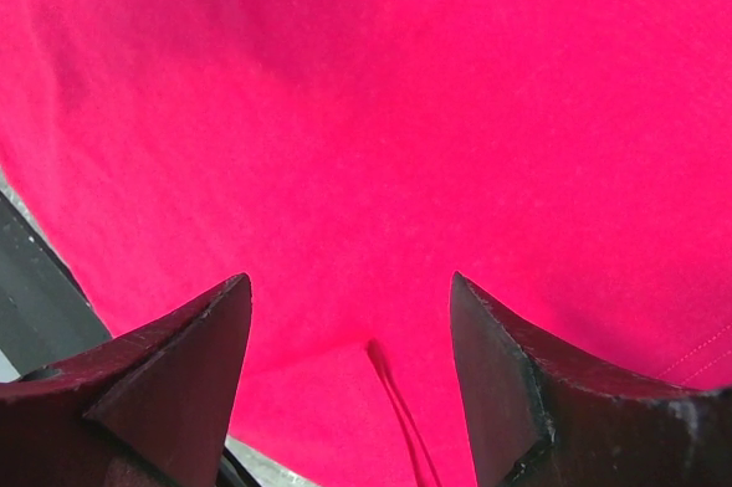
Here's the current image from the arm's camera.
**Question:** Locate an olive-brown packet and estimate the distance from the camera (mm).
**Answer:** I can't find the olive-brown packet in this picture.

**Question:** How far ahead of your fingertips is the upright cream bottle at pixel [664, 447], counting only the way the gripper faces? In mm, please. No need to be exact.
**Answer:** I don't see any upright cream bottle in this image.

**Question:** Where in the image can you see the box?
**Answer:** I can't tell, because I don't see any box.

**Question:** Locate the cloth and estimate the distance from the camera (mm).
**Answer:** [394, 93], 233 mm

